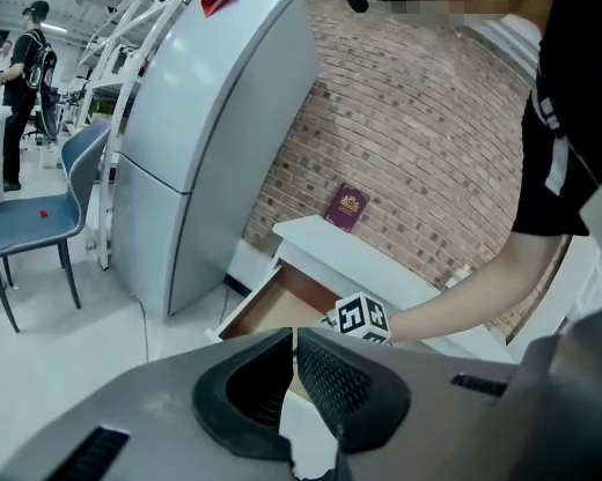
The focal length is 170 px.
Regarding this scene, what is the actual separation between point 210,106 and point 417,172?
0.944m

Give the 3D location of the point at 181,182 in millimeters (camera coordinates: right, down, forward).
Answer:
(-356, -178, 444)

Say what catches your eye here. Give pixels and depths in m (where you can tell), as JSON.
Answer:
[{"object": "maroon booklet", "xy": [345, 208], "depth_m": 0.878}, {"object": "grey fridge", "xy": [196, 123], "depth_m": 0.391}, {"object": "blue chair", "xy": [34, 227]}, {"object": "drawer", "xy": [265, 308], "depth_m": 0.505}]

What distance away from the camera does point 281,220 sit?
3.358 feet

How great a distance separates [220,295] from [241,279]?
174 millimetres

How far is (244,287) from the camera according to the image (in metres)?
1.114

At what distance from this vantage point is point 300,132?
0.890 m

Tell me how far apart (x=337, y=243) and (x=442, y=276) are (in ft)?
2.507

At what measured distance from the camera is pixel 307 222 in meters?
0.648

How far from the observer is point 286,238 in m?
0.407

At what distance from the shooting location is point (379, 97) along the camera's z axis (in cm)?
75.0

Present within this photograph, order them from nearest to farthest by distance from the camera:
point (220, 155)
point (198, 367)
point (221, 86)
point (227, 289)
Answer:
1. point (198, 367)
2. point (221, 86)
3. point (220, 155)
4. point (227, 289)

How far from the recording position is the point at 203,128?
15.64 inches

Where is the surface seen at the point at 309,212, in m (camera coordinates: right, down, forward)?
(0.049, -0.159, 0.974)

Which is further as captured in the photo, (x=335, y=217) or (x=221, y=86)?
(x=335, y=217)

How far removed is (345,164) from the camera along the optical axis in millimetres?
875

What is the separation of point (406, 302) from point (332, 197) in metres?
0.652

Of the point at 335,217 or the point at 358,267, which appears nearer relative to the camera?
the point at 358,267
